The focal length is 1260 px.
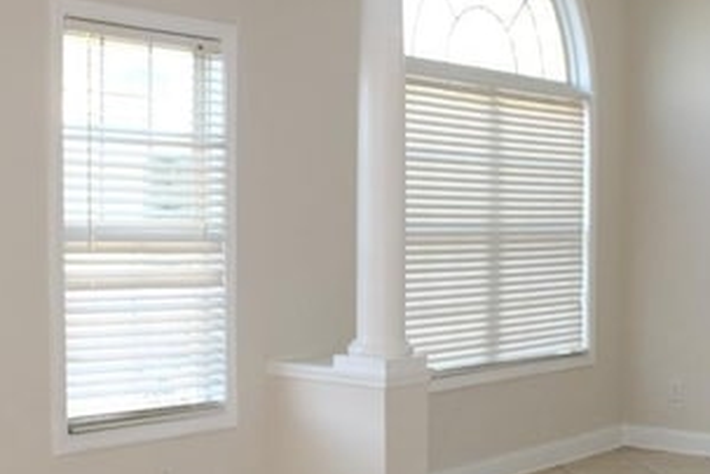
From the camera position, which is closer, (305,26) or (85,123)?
(85,123)

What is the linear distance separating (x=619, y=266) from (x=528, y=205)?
3.11ft

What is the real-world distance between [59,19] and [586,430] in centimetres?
396

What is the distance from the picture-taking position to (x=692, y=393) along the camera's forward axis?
23.2 ft

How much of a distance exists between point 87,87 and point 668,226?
150 inches

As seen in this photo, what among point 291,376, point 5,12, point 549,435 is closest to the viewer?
point 5,12

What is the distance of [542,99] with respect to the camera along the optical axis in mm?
6770

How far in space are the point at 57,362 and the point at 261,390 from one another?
3.33 ft

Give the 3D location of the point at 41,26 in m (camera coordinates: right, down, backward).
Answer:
(-1.09, -0.73, -4.44)

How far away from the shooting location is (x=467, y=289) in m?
6.35

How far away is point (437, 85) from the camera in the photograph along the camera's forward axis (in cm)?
614

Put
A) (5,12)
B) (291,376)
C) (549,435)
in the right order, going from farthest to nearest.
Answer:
(549,435), (291,376), (5,12)

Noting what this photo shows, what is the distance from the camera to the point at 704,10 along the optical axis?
23.1 ft

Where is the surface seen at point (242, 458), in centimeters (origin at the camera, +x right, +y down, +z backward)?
(-46, 91, -515)

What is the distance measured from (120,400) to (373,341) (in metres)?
1.01

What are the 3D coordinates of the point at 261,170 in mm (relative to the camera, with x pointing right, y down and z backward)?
(-385, -273, -5204)

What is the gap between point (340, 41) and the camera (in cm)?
558

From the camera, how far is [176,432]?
4.89m

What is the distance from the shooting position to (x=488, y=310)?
6.48 metres

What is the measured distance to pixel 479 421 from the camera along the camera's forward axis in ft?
20.7

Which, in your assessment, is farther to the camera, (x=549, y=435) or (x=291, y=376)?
(x=549, y=435)

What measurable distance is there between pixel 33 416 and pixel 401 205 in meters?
1.64
